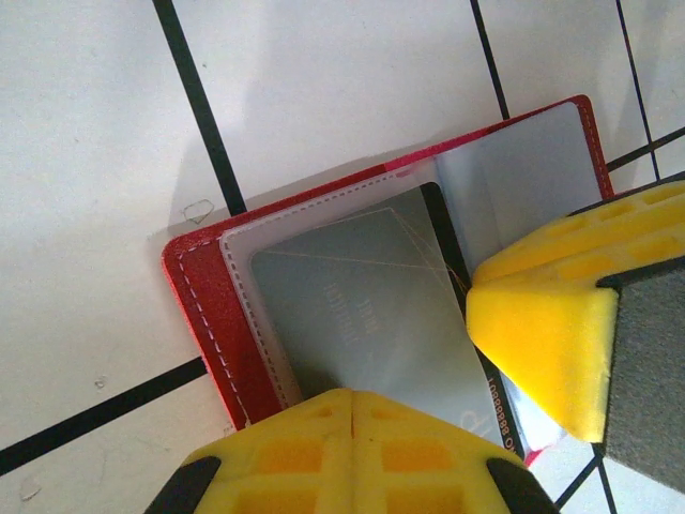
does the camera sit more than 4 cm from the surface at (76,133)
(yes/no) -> yes
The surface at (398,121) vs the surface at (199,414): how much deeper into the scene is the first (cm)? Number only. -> 3.1
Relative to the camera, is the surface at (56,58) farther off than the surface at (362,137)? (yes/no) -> no
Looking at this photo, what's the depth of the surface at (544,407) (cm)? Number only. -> 9.2
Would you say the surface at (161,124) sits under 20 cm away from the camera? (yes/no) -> yes
